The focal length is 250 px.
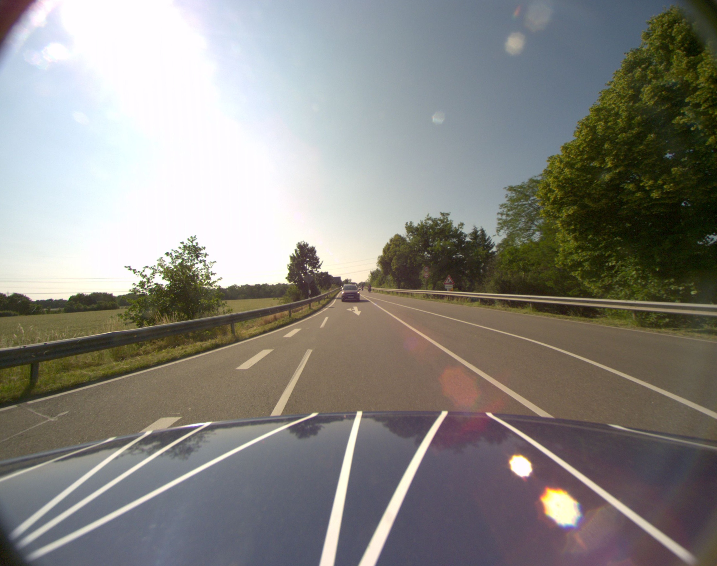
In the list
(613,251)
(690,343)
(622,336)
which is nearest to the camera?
(690,343)

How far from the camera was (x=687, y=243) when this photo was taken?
26.6 ft

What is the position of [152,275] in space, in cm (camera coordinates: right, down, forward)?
(-833, -43, 1010)

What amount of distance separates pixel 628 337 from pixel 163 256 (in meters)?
15.7

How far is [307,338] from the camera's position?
7.85 metres

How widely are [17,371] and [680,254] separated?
16781 mm

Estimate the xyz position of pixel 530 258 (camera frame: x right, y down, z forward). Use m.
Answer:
(15.19, -2.46, 22.46)

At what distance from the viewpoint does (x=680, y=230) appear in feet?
26.7

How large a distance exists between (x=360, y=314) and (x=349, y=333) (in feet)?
16.7

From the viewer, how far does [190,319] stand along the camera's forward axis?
1073 centimetres

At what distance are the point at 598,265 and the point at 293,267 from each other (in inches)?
1079

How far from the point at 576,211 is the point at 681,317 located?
4.29 metres

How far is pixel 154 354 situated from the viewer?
6983 mm

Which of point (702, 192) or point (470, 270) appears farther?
point (470, 270)

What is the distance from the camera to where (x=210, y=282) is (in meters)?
11.4

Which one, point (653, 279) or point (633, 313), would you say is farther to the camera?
point (653, 279)

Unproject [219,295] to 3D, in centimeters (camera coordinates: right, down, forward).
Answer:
(-684, 46, 1230)

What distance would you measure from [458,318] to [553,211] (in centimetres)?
583

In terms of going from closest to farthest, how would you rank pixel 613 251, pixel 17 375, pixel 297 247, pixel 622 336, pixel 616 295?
1. pixel 17 375
2. pixel 622 336
3. pixel 616 295
4. pixel 613 251
5. pixel 297 247

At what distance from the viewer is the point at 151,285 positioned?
10.5 metres

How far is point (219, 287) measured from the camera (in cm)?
1319

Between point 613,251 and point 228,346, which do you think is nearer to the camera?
point 228,346

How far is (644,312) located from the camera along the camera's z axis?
751 cm
